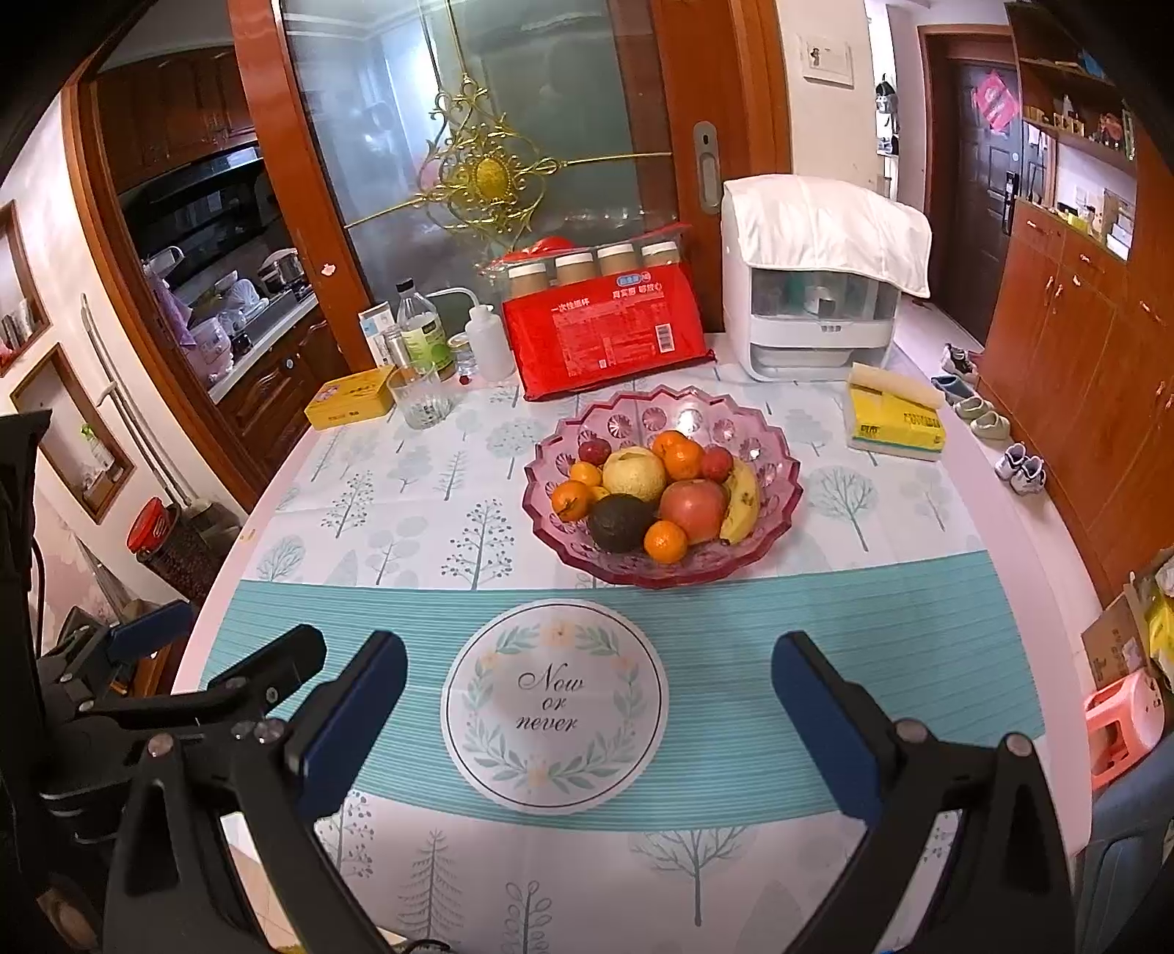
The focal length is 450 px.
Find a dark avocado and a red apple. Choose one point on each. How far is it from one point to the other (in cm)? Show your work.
Dark avocado: at (621, 518), depth ≈ 40.3 cm
Red apple: at (695, 505), depth ≈ 41.6 cm
Difference in the image plane ≈ 7.2 cm
Depth difference = 41.6 − 40.3 = 1.3 cm
Distance = √(difference in the image plane² + depth difference²) = √(7.2² + 1.3²) = 7.3 cm
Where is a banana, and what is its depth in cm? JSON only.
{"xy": [743, 508], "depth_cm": 40.0}
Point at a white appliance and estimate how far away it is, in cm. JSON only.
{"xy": [821, 260], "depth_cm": 43.7}
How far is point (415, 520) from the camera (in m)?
0.540
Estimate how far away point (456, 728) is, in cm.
35.7
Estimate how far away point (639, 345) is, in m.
0.624
